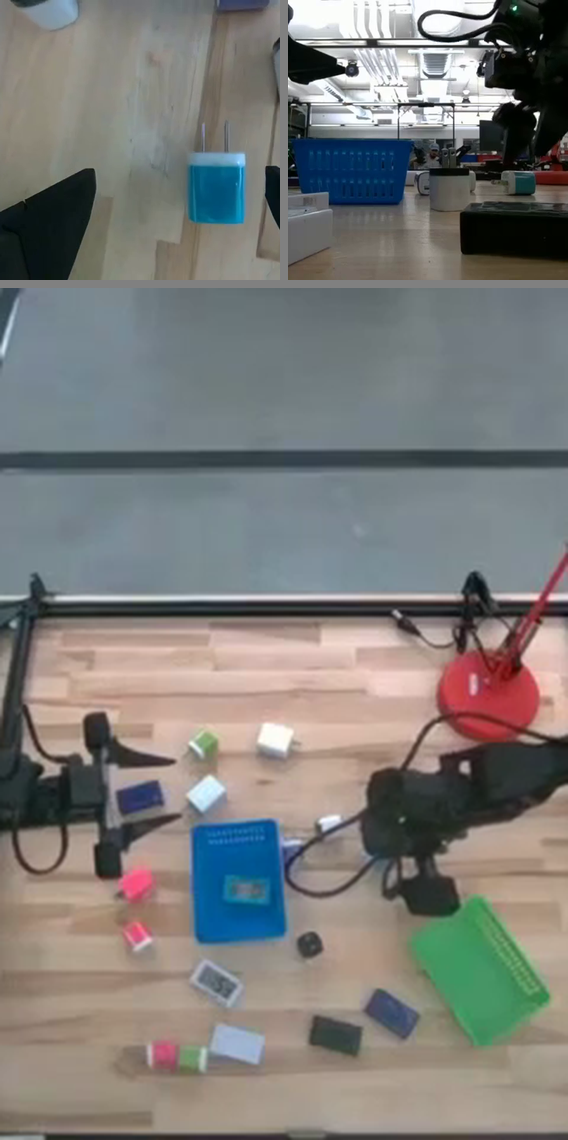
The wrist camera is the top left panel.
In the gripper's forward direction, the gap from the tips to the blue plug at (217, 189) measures 1.5 cm.
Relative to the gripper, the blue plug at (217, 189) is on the right.
